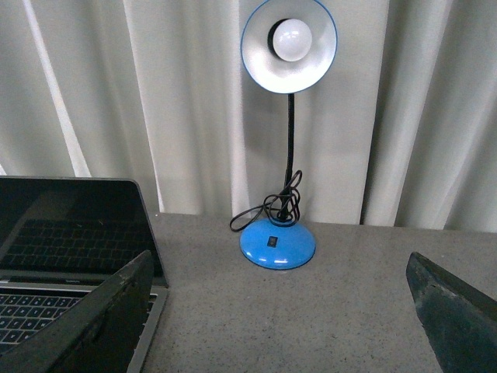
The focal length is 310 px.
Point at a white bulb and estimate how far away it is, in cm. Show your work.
Location: (289, 40)
Endpoints: (272, 40), (311, 40)
Size in pixels = 311 − 272 = 39 px
True size ≈ 4.8 cm
Depth = focal length × true size / size in pixels = 310 × 4.8 / 39 = 38.2 cm
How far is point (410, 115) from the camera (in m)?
0.510
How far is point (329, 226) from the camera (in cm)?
62.4
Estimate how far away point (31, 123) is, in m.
0.623
